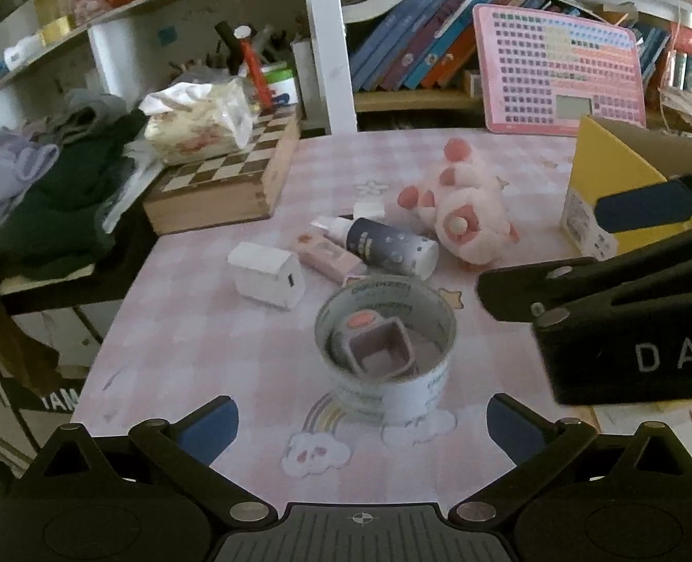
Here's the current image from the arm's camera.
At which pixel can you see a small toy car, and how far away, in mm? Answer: can't see any small toy car
Give a pixel on the white charger block, and its distance along the optical axis in mm. Answer: (x=267, y=275), 280 mm
is the tissue pack closer than 870 mm to the camera
Reply YES or NO. Answer: YES
How far away from the viewer does the wooden chessboard box sit? Answer: 386 mm
